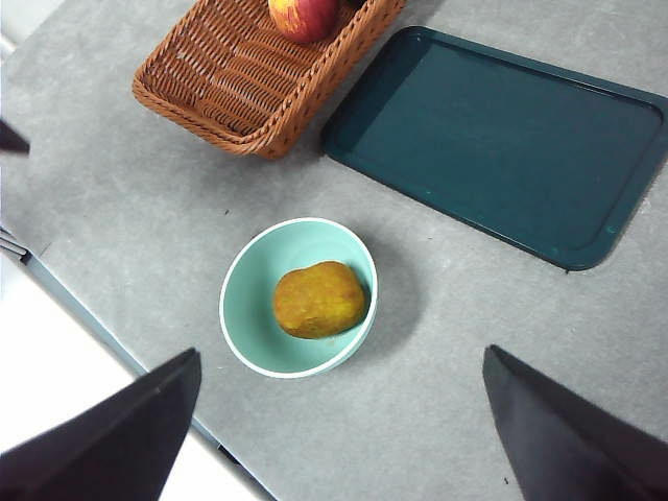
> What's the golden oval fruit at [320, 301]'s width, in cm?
6.8 cm wide.
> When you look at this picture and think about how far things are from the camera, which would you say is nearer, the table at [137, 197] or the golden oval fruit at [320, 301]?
Looks like the golden oval fruit.
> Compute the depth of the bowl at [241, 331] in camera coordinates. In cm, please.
Roughly 36.7 cm.
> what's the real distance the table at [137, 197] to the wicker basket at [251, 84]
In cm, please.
My estimate is 16.9 cm.
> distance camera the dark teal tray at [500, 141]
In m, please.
Its depth is about 0.397 m.
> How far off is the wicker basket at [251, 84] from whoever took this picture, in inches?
19.6 in or so.
